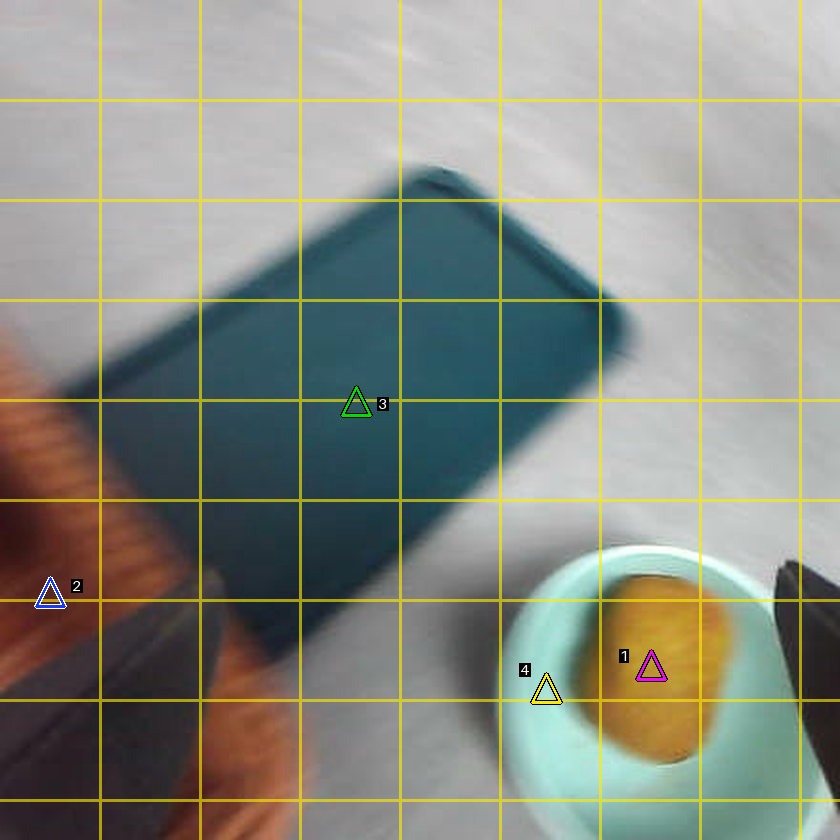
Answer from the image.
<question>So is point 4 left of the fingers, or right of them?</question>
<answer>right</answer>
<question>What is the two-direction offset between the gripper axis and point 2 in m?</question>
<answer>left 0.182, down 0.130</answer>
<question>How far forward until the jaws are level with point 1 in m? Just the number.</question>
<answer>0.166</answer>
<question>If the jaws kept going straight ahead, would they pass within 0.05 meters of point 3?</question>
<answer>no</answer>
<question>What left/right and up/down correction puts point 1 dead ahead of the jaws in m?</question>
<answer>right 0.055, down 0.144</answer>
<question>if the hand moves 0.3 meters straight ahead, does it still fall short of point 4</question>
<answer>no</answer>
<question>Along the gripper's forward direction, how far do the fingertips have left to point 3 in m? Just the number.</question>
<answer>0.284</answer>
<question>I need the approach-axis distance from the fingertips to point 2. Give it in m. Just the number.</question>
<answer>0.193</answer>
